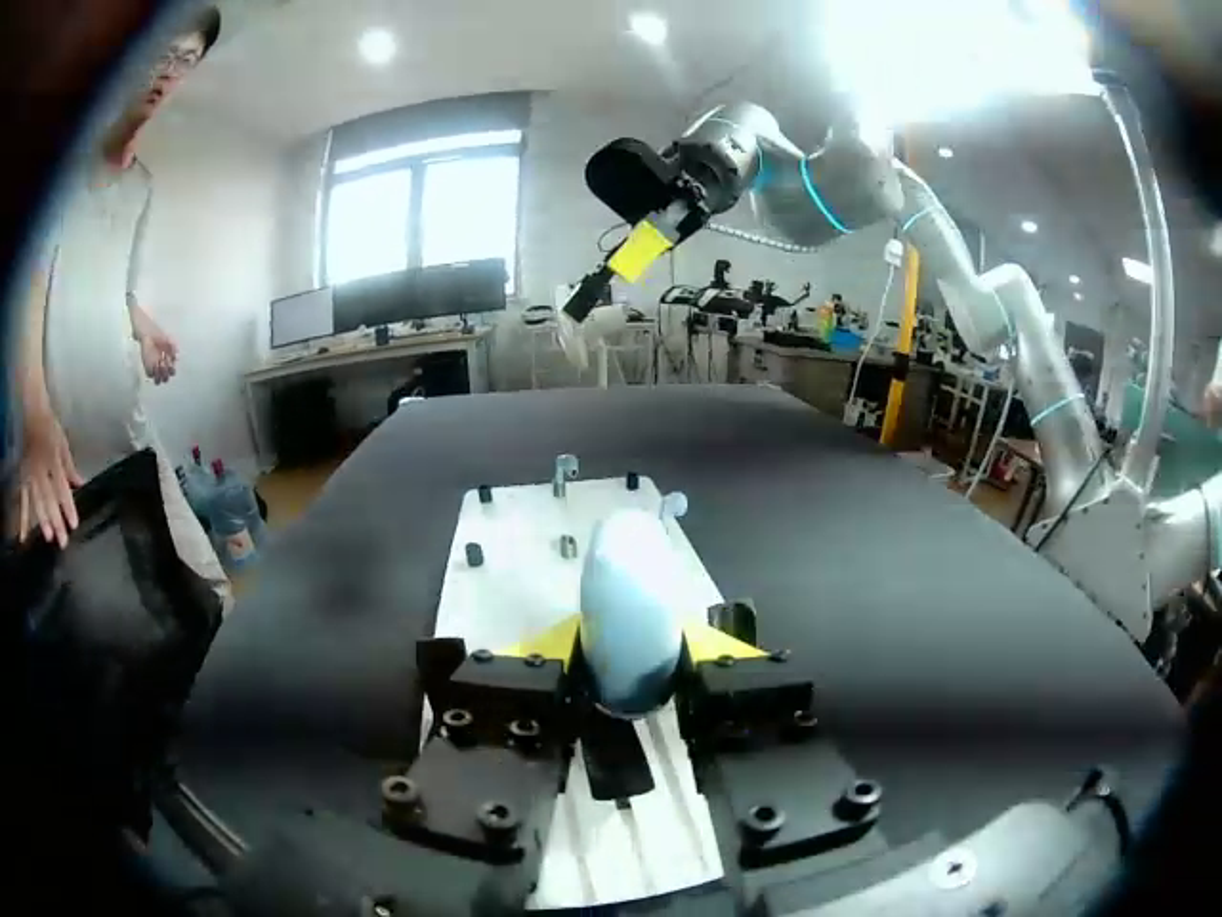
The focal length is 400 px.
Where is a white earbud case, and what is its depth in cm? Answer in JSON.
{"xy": [632, 575], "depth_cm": 8.6}
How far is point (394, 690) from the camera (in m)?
0.149
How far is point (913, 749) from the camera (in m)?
0.112
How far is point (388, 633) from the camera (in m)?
0.182
